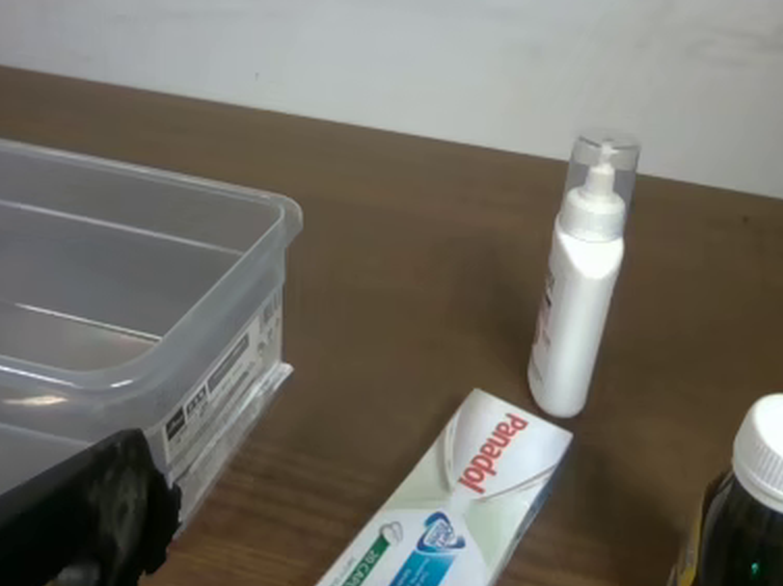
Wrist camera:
With the gripper as reference, the box at [433, 547] sits to the left.
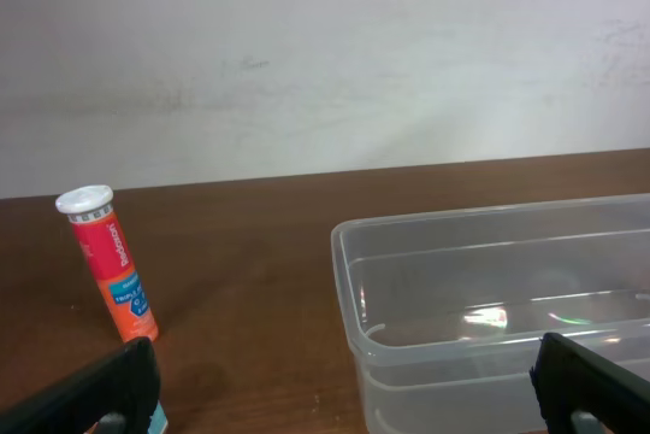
With the gripper as reference, the small bottle at [86, 203] sits to the left.
